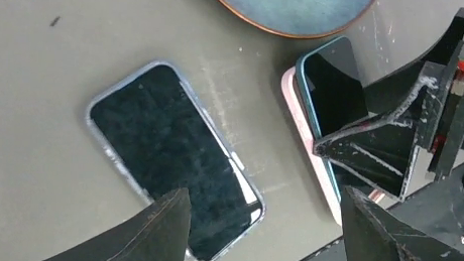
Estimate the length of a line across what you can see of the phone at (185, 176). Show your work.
Real span ≈ 14.9 cm
Endpoints: (122, 81), (232, 245)
Span in the image = sqrt((232 - 122)^2 + (245 - 81)^2) = 197 px
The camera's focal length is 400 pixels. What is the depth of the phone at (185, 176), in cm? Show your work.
Distance = focal length * real span / span in the image = 400 * 14.9 / 197 = 30.3 cm
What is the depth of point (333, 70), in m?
0.33
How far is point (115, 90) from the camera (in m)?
0.27
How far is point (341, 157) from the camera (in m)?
0.31
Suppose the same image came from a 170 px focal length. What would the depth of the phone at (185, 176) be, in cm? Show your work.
Distance = focal length * real span / span in the image = 170 * 14.9 / 197 = 12.9 cm
